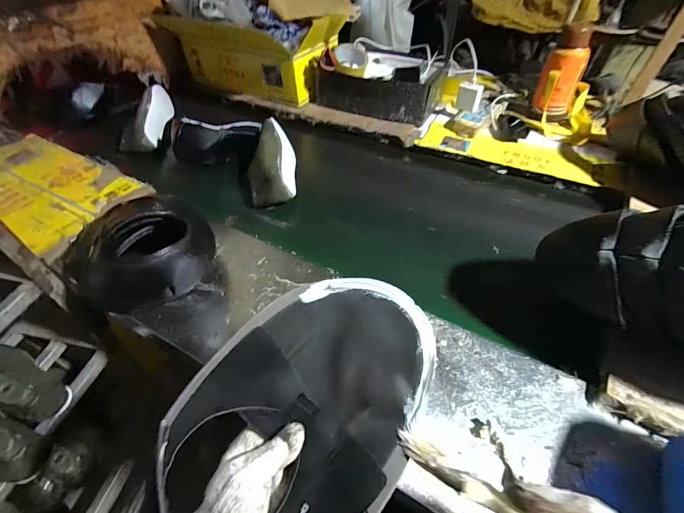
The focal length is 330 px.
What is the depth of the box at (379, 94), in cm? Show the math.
Edges: (315, 86), (426, 105)
Real size ~ 31.0 cm
Size in the image = sqrt((426 - 315)**2 + (105 - 86)**2) = 113 px
Depth = focal length * real size / size in the image = 330 * 31.0 / 113 = 90.5 cm
